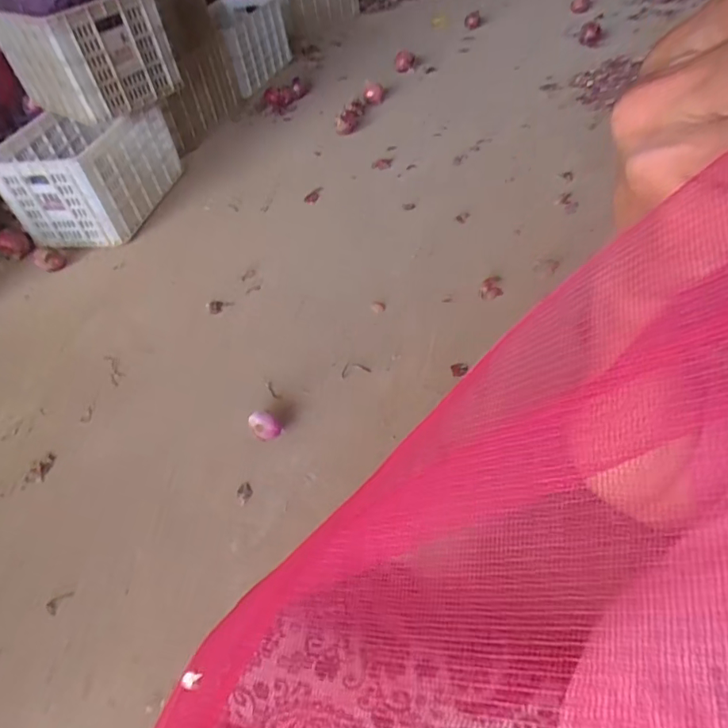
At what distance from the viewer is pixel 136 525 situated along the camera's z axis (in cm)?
94.5

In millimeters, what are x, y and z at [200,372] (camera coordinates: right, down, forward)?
(-373, 19, 1162)

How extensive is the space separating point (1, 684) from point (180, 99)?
5.789 feet

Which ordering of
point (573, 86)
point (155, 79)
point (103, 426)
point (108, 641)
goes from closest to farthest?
point (108, 641), point (103, 426), point (155, 79), point (573, 86)

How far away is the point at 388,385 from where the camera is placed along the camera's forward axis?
1.096 meters

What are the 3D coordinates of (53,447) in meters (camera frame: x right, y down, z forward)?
(-0.665, 0.179, 1.092)

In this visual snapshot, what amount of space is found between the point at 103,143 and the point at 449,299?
3.536 ft

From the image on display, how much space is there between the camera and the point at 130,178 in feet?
5.104

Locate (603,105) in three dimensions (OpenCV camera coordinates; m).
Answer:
(0.774, -0.833, 1.646)

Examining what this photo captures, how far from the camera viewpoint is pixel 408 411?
1062 mm

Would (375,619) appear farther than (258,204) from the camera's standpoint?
No

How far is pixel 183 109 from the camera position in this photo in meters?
1.838

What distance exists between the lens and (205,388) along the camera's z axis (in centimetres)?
112.5

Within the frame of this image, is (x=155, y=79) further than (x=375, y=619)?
Yes

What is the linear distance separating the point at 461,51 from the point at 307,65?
68.8 cm

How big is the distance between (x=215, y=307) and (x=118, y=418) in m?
0.377

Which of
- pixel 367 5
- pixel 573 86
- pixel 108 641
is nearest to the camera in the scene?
pixel 108 641

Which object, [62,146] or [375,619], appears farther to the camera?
[62,146]

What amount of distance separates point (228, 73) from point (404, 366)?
1.561 m

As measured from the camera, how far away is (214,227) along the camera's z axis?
1637 mm

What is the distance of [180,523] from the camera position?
36.82 inches

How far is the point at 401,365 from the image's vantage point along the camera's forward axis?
44.20 inches

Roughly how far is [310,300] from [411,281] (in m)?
0.321
